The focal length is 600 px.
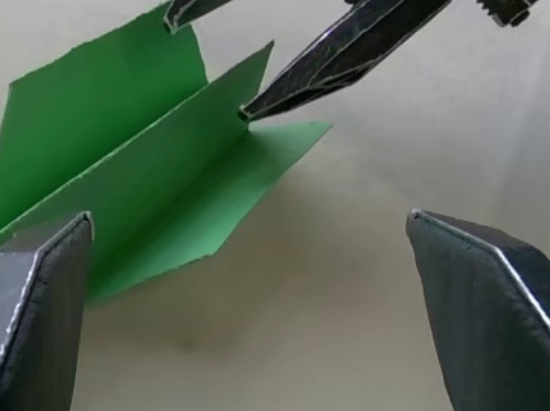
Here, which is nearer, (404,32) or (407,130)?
(404,32)

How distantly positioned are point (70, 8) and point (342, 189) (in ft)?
0.419

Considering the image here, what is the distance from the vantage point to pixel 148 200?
0.565ft

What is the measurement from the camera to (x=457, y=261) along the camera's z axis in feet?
0.286

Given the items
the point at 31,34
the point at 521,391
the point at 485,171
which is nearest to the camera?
the point at 521,391

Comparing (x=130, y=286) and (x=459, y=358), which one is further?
(x=130, y=286)

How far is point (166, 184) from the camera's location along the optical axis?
0.179 meters

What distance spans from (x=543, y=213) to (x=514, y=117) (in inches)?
2.28

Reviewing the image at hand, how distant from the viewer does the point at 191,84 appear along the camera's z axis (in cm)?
19.7

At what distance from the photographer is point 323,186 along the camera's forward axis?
0.723 feet

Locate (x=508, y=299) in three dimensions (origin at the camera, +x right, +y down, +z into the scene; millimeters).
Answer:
(27, 11, 74)

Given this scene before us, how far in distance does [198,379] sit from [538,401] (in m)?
0.104

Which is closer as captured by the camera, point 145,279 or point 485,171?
point 145,279

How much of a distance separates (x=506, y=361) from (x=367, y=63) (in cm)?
11.9

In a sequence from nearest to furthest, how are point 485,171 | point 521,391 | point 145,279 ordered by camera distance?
point 521,391, point 145,279, point 485,171

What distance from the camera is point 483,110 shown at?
0.290 meters

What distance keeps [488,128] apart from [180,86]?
0.154 meters

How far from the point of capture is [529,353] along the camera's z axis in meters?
0.070

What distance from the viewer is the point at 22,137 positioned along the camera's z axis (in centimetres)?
14.4

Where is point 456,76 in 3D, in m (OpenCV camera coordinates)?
(0.086, -0.062, 0.298)

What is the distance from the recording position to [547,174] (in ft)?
0.902

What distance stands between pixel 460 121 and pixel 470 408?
0.698 ft

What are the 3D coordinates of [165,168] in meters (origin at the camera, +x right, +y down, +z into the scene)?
(-0.032, -0.011, 0.173)
